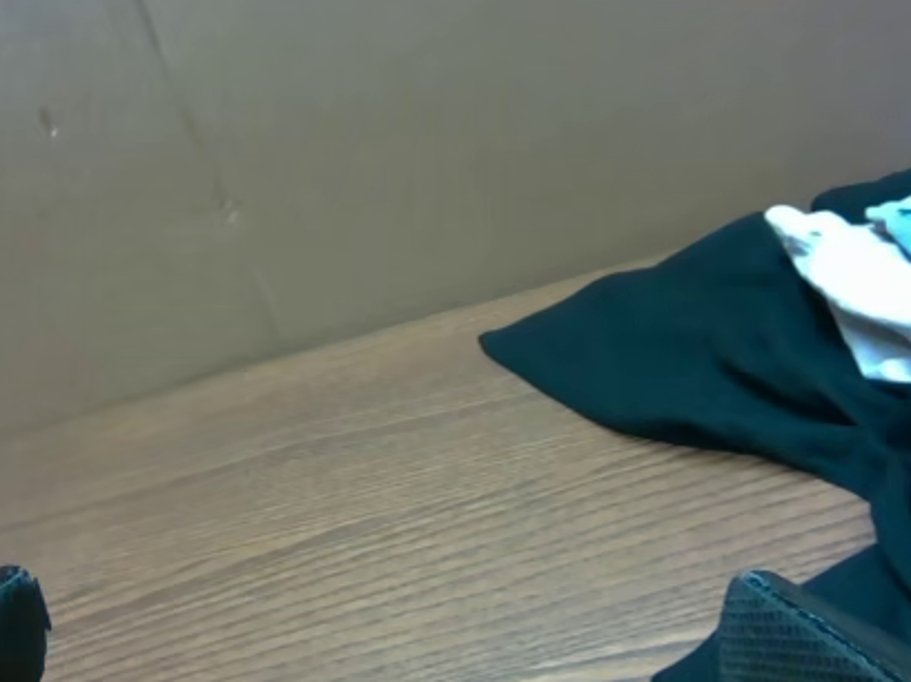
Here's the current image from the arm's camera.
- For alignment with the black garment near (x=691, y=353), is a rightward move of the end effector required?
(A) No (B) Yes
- (B)
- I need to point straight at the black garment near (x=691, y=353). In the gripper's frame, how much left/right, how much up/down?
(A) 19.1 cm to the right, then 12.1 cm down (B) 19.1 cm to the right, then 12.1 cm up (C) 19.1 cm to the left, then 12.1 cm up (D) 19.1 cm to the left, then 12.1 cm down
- (A)
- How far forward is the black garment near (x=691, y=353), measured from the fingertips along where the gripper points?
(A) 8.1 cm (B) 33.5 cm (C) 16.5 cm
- (B)
